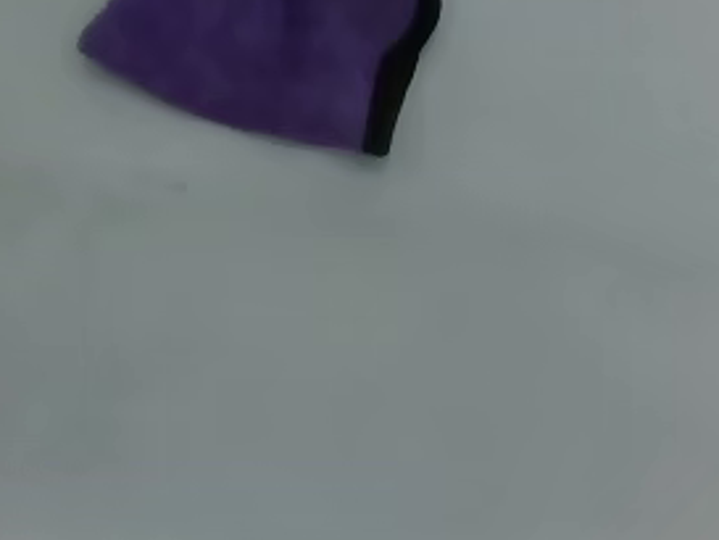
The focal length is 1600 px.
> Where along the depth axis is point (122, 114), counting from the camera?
57.3 cm
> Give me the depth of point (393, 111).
57.8 cm
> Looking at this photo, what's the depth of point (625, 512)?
51.2 cm
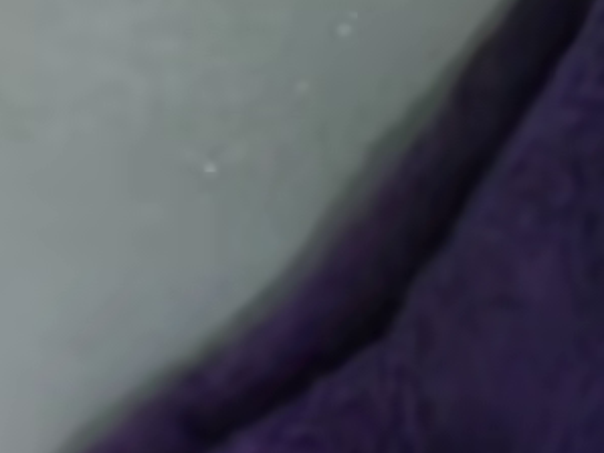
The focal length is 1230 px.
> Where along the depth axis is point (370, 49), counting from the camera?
13.2 cm
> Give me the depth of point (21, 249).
13.3 cm
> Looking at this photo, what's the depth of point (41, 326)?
13.5 cm
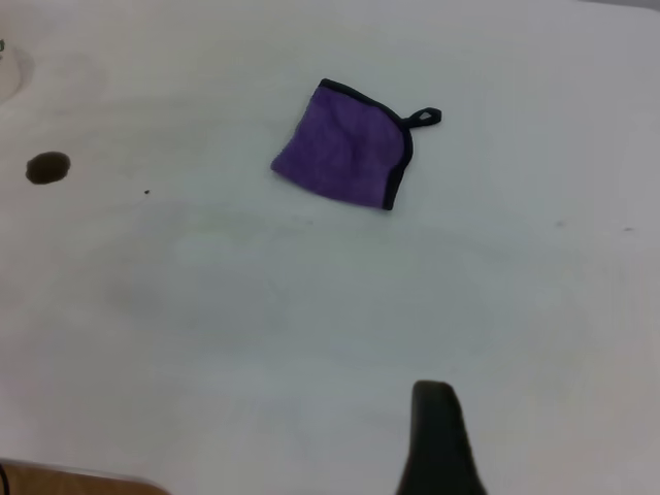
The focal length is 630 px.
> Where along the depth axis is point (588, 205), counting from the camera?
57.5 cm
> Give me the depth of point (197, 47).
67.8 cm
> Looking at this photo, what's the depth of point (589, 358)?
49.9 cm
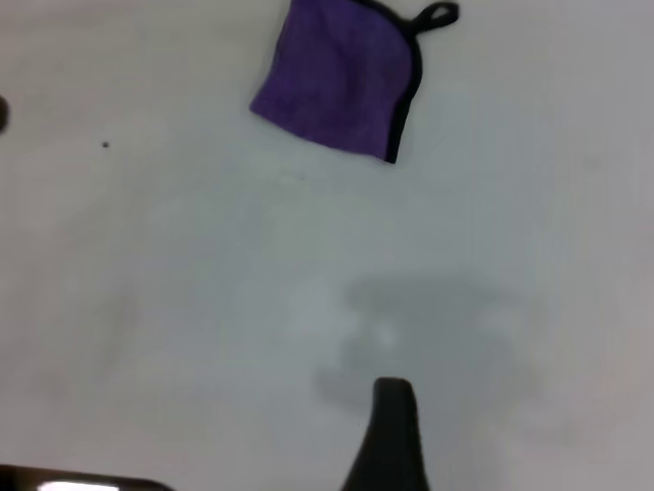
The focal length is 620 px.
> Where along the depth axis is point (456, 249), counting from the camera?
47.2 cm
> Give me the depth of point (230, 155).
48.3 cm
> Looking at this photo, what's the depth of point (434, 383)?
46.1 cm
